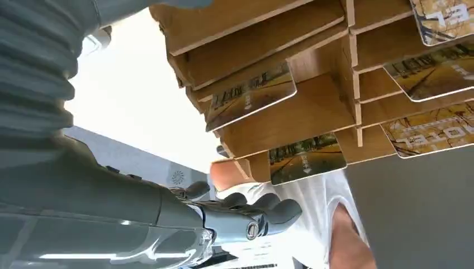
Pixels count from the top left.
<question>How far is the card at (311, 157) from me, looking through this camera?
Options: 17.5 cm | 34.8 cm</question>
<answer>17.5 cm</answer>
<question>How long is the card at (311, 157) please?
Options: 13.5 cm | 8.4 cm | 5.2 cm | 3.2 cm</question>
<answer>5.2 cm</answer>
